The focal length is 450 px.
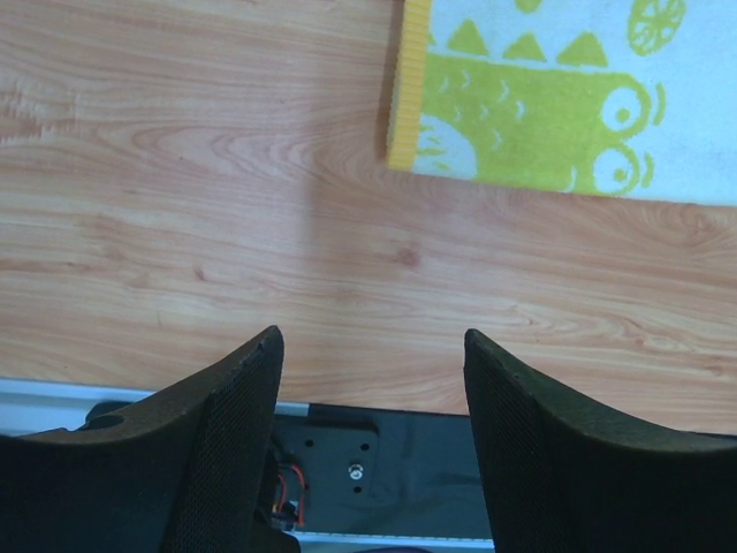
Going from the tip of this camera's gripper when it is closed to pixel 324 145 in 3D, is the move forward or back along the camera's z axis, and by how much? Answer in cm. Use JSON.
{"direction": "forward", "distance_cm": 11.1}

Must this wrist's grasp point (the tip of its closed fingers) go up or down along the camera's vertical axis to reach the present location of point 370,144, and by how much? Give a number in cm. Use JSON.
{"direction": "up", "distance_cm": 9.9}

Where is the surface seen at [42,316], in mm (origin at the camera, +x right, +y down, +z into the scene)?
(-211, 23, 281)

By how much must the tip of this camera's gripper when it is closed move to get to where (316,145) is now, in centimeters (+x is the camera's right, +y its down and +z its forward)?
(-3.4, -9.8, 11.0)

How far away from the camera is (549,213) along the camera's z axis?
0.28 metres

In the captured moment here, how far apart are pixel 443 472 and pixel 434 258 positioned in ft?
0.57

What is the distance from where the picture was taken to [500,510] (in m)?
0.10

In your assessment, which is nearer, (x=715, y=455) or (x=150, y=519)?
(x=715, y=455)

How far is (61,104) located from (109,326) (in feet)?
0.44

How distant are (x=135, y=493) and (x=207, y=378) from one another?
4.2cm

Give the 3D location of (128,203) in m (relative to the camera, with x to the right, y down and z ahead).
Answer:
(-0.145, -0.045, 0.262)

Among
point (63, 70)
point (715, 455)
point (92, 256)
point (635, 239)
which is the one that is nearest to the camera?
point (715, 455)

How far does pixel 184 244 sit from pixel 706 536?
0.28 meters

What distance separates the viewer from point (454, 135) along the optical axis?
249 millimetres

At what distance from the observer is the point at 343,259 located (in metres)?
0.28

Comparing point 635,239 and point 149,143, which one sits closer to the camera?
point 149,143

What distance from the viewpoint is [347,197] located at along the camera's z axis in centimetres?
27.1

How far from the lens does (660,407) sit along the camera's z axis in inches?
13.69

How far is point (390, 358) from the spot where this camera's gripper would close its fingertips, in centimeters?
16.8

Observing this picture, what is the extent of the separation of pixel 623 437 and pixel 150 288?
280mm

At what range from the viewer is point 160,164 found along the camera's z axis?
256 millimetres

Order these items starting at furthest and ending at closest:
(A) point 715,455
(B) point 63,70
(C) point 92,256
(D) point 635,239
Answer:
1. (D) point 635,239
2. (C) point 92,256
3. (B) point 63,70
4. (A) point 715,455

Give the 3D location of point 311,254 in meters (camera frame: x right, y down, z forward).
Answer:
(-0.041, -0.016, 0.282)

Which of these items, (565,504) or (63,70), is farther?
(63,70)

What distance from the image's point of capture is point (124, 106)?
0.24m

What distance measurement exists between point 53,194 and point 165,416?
0.806 ft

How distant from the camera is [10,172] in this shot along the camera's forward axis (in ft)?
0.82
